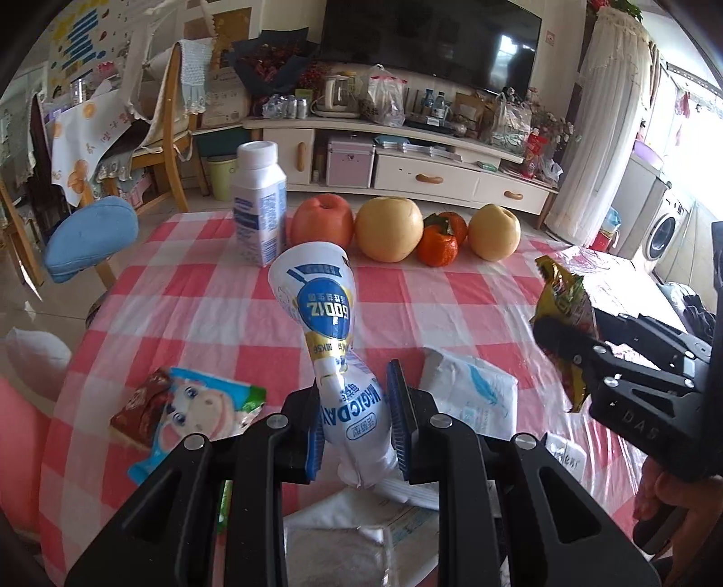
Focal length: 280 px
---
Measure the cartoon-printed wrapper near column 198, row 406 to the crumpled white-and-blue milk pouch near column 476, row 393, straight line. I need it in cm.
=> 20.2
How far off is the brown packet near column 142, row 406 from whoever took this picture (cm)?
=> 14.2
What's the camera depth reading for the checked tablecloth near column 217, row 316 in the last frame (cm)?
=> 24.6
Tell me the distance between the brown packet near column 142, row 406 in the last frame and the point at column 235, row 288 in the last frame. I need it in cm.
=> 16.3
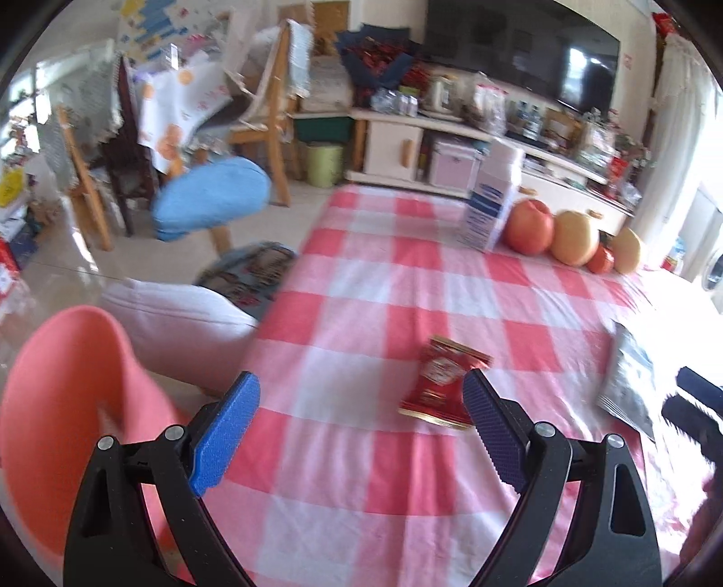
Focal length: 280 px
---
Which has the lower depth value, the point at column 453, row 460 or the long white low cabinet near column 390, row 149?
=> point at column 453, row 460
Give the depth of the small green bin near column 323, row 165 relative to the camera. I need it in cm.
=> 134.2
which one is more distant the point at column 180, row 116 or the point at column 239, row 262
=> point at column 180, row 116
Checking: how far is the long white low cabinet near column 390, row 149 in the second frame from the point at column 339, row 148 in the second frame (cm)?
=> 27.4
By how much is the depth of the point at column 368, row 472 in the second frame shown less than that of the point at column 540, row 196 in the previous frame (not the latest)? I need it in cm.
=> 123.7
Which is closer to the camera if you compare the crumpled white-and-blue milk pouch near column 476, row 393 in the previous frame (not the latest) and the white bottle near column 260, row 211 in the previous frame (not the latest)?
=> crumpled white-and-blue milk pouch
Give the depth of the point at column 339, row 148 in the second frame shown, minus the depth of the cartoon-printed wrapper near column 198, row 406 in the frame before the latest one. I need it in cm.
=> 113.2
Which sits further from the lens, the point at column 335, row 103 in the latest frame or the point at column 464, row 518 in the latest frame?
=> point at column 335, row 103 in the latest frame
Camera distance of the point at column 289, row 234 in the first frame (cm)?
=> 33.1
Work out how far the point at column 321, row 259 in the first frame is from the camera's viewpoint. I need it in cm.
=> 9.9
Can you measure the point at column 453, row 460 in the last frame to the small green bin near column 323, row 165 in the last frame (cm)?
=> 146.5
